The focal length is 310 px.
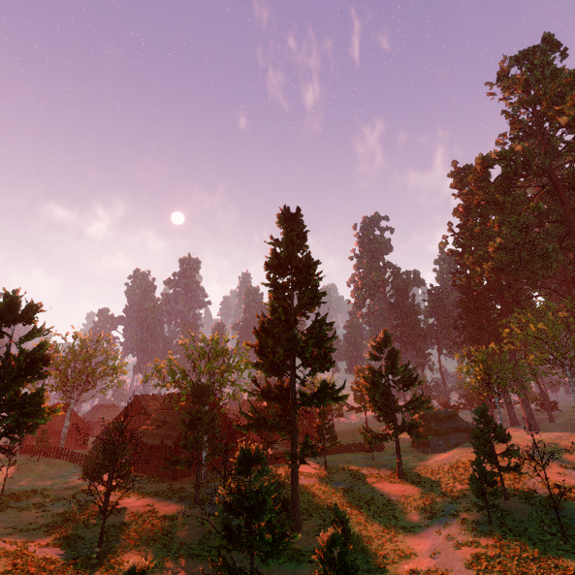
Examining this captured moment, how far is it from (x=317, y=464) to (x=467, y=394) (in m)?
42.9

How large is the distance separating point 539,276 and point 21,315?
181ft

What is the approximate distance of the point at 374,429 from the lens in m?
57.1

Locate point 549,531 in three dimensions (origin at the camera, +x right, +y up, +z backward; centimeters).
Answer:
(1436, -1341, -1697)

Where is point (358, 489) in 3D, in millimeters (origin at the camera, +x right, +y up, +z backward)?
(6359, -18086, -27851)

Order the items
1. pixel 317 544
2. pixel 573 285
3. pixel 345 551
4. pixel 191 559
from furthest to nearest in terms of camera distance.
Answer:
pixel 573 285 → pixel 317 544 → pixel 191 559 → pixel 345 551

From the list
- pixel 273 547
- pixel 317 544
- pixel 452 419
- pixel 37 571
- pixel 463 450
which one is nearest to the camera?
pixel 273 547

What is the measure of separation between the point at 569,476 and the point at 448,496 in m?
9.85

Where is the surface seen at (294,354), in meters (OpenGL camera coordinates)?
(0.51, -4.89, -22.61)

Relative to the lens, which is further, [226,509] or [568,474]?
[568,474]

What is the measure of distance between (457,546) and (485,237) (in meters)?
41.1

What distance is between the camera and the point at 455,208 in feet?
173

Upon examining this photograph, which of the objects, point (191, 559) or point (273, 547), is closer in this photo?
point (273, 547)

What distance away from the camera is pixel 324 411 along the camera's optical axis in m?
34.7

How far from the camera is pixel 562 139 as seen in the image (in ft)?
133

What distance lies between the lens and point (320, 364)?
949 inches

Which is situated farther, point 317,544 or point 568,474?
point 568,474

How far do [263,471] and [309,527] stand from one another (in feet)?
45.0

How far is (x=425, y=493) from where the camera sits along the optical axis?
2638 centimetres

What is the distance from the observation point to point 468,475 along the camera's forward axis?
90.6ft

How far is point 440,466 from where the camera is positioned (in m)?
31.0

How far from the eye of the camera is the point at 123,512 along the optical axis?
22509 millimetres

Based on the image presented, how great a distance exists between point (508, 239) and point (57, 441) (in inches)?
3289
